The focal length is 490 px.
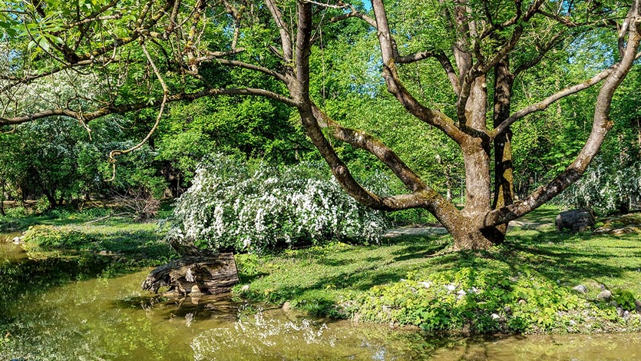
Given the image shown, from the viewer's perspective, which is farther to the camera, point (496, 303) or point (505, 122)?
point (505, 122)

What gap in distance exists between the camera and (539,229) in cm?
1585

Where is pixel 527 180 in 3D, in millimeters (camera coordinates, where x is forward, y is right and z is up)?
(28360, 12598, 25)

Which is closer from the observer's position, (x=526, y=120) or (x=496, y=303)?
(x=496, y=303)

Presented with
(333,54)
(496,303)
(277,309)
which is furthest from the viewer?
(333,54)

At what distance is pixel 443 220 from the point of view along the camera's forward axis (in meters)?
9.91

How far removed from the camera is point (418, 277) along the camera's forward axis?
8610 mm

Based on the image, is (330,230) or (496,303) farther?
(330,230)

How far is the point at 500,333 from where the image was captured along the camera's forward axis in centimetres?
690

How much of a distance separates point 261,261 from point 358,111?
10.8 m

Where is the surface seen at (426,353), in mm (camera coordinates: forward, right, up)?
(6379, 1444, -2346)

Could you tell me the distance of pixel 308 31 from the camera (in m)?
7.03

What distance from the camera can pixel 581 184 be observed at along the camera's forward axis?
61.3 ft

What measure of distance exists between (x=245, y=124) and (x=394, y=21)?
30.9 ft

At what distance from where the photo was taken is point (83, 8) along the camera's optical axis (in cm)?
471

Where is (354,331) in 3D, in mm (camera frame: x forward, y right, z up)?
(7537, 548, -2379)

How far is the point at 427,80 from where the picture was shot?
18148 millimetres

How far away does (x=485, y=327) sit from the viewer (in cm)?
700

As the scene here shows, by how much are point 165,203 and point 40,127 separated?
29.1 ft

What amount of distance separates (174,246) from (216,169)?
254cm

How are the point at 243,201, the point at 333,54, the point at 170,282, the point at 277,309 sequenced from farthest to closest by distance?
1. the point at 333,54
2. the point at 243,201
3. the point at 170,282
4. the point at 277,309

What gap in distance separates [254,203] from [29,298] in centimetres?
537

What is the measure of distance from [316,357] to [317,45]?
18.1m
